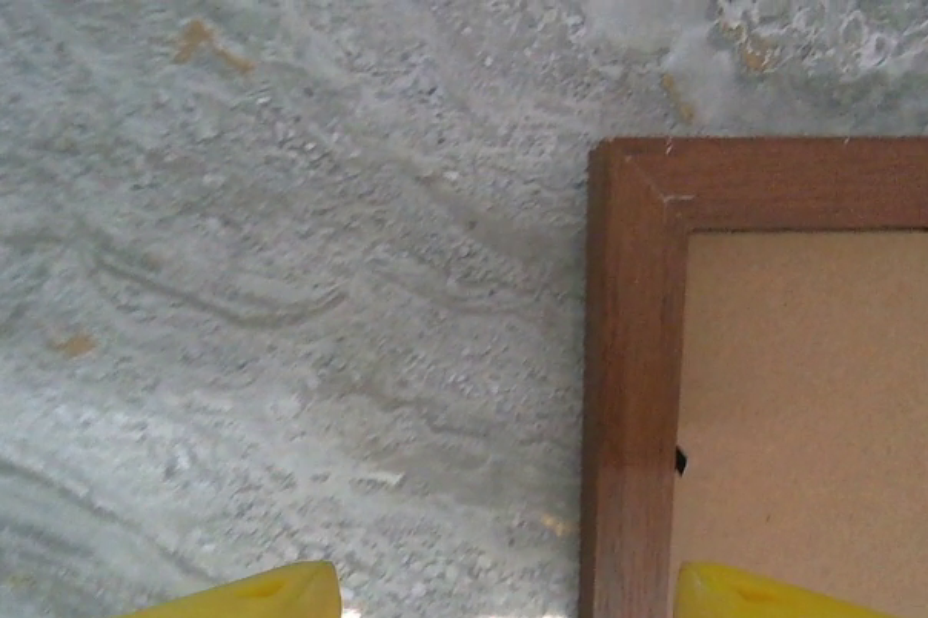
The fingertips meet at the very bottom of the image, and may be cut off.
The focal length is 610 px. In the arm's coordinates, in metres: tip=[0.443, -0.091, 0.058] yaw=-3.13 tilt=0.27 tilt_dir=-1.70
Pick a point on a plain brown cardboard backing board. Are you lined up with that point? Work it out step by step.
Plain brown cardboard backing board: pixel (831, 414)
Spot straight below the gripper: (500, 503)
Error right in the picture ≈ 0.070 m
Error up in the picture ≈ 0.018 m
Picture right, in the arm's axes = (cos(yaw), sin(yaw)) = (cos(-3.13), sin(-3.13)) = (-1.000, -0.012)
Picture up, in the arm's axes = (-sin(yaw), cos(yaw)) = (0.012, -1.000)
Move = error right * picture right + error up * picture up = 0.070 * (-1.000, -0.012) + 0.018 * (0.012, -1.000) = (-0.070, -0.019) m
Target = tip + move = (0.443, -0.091) + (-0.070, -0.019) = (0.373, -0.110) m
Distance to move = sqrt((-0.070)^2 + (-0.019)^2) = 0.073 m
Lined up (within 0.02 m)? 0.073 >= 0.02, so no
